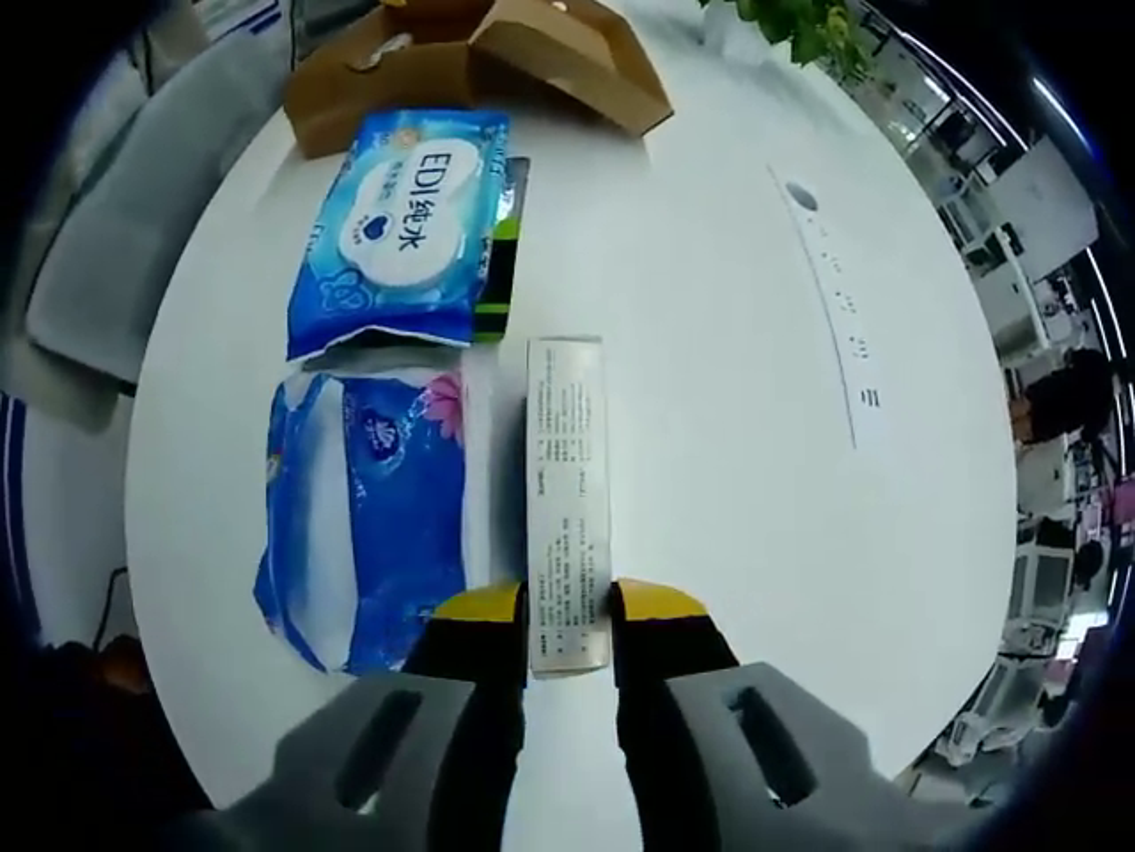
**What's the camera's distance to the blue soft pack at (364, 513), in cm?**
approx. 11.0 centimeters

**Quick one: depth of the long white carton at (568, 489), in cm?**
approx. 12.2 centimeters

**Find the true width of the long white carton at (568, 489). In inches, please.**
approx. 1.1 inches

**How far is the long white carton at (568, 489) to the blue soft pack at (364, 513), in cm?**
approx. 7.0 centimeters

